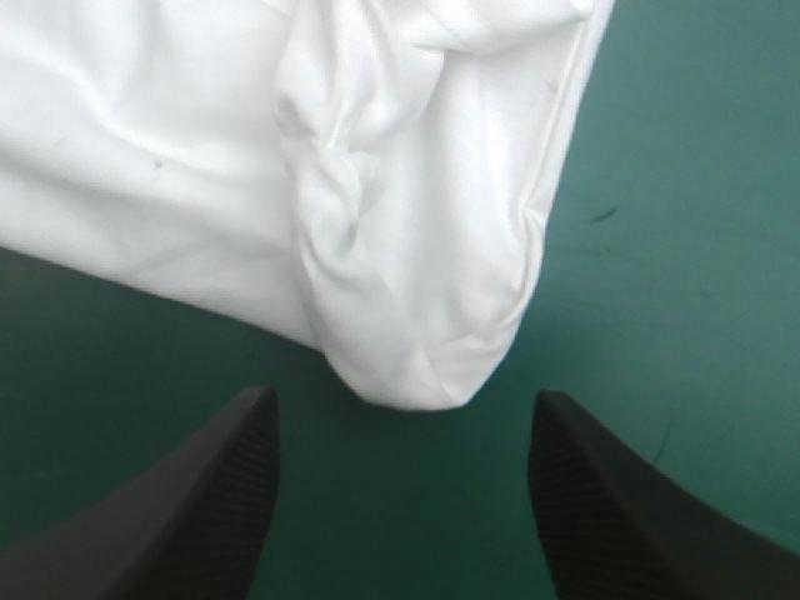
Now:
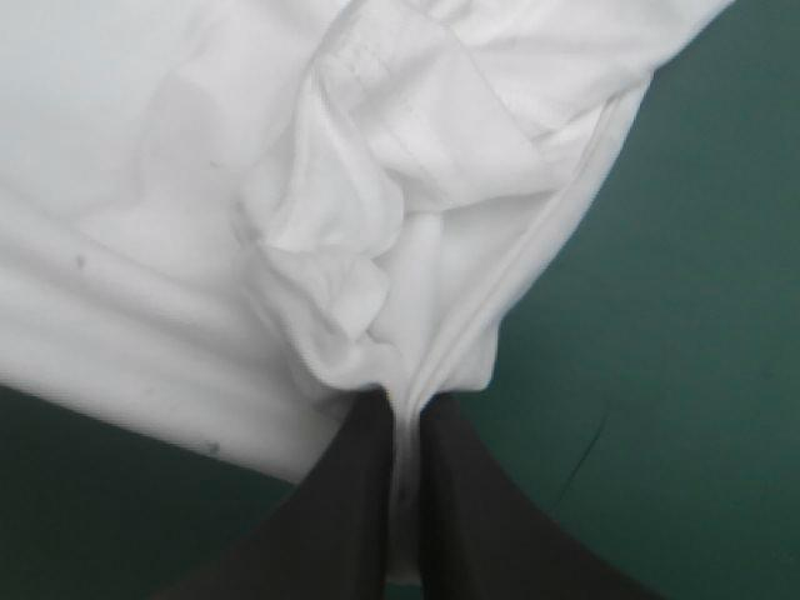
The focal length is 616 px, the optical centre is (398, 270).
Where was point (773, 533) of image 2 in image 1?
out of view
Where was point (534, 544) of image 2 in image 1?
on the gripper
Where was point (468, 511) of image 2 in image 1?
on the gripper
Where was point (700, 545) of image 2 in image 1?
out of view
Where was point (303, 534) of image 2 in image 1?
on the gripper
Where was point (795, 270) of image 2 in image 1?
out of view
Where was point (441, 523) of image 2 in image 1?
on the gripper
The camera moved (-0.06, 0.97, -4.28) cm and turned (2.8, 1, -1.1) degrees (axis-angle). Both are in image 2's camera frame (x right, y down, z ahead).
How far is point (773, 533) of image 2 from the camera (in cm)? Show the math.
Same point in image 1: out of view, so can't triangulate
Depth by eye ≈ 21.1 cm
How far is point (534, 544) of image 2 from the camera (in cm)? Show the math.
Same point in image 1: it moves with the camera, so can't triangulate
Depth by eye ≈ 7.0 cm
